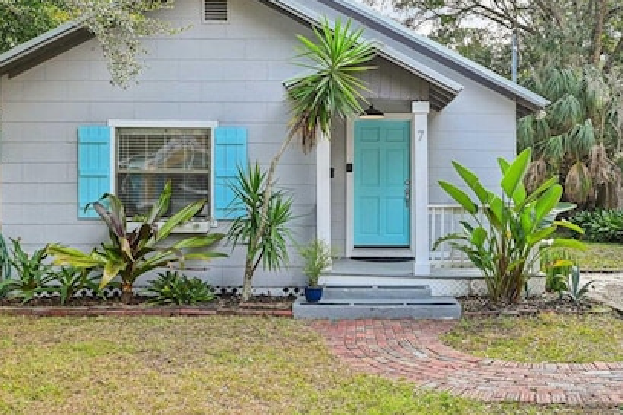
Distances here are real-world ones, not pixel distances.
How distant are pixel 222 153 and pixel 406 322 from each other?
3235mm

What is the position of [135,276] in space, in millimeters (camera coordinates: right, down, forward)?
(-2171, 854, 8165)

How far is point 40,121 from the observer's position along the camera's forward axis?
340 inches

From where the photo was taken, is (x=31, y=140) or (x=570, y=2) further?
(x=570, y=2)

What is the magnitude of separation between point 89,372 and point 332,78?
4052mm

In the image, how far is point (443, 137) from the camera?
9397 mm

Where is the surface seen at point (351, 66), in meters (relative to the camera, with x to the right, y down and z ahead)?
(0.50, -1.74, 7.83)

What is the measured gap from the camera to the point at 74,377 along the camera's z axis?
5.25 m

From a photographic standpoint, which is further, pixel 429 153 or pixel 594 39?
pixel 594 39

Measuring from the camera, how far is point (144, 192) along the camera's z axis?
339 inches

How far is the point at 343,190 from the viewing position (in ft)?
31.4

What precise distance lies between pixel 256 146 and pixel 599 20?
18.5m

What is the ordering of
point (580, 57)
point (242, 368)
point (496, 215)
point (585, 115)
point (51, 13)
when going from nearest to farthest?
point (242, 368)
point (496, 215)
point (51, 13)
point (585, 115)
point (580, 57)

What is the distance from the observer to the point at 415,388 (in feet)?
15.8

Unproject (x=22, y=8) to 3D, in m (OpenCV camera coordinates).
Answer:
(-3.95, -2.73, 9.09)

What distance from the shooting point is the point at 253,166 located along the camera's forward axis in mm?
8463

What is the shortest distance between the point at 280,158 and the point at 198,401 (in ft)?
14.5

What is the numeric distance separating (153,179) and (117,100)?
114 centimetres

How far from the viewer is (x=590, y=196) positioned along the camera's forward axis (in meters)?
18.5

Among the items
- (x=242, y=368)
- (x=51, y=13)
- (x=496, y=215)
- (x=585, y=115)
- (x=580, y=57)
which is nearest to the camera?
(x=242, y=368)

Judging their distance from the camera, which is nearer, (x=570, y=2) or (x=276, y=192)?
(x=276, y=192)

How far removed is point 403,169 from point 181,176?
10.7 feet

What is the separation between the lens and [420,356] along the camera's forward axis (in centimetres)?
575
